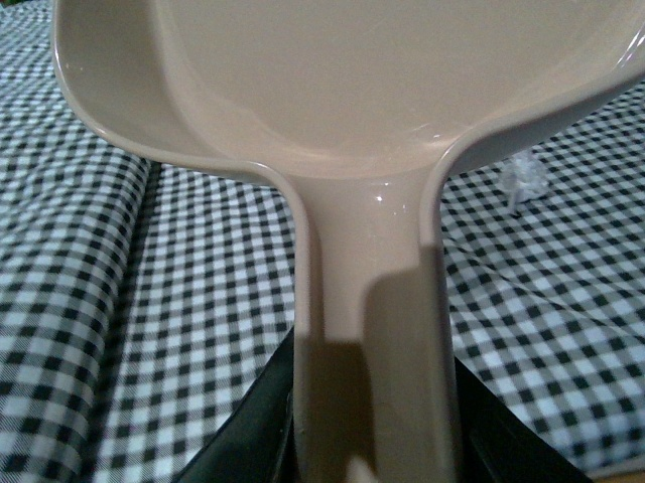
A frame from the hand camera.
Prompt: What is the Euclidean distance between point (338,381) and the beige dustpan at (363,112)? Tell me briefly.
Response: A straight line from point (338,381) to the beige dustpan at (363,112) would be 4.3 inches long.

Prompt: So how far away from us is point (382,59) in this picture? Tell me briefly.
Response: Seen from the camera, point (382,59) lies at a depth of 6.1 inches.

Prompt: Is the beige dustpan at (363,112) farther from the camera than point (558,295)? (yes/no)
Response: No

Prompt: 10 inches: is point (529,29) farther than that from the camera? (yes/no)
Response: No

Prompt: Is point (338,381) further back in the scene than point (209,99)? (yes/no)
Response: No

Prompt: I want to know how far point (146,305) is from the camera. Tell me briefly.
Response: Point (146,305) sits 15.0 inches from the camera.

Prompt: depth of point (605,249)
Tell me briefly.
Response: Point (605,249) sits 14.7 inches from the camera.

